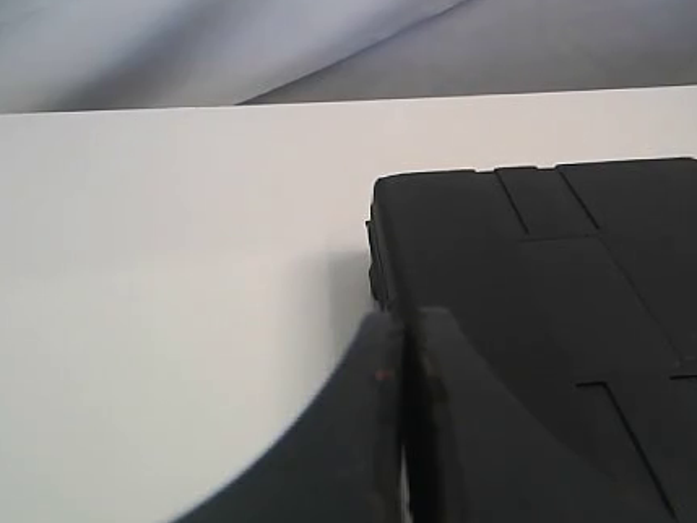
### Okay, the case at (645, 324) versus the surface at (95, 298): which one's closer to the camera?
case at (645, 324)

